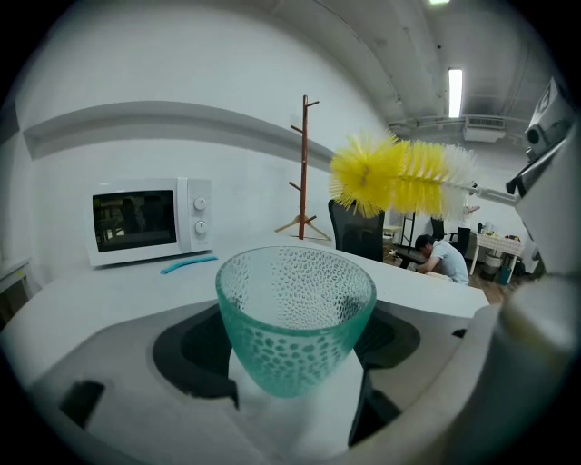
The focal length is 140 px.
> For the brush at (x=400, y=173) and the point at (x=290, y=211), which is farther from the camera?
The point at (x=290, y=211).
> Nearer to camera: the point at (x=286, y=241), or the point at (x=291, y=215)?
The point at (x=286, y=241).
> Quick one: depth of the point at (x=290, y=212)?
Roughly 1131mm.
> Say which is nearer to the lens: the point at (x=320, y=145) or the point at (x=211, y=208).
The point at (x=211, y=208).
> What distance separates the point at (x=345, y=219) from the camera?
Roughly 1039mm.
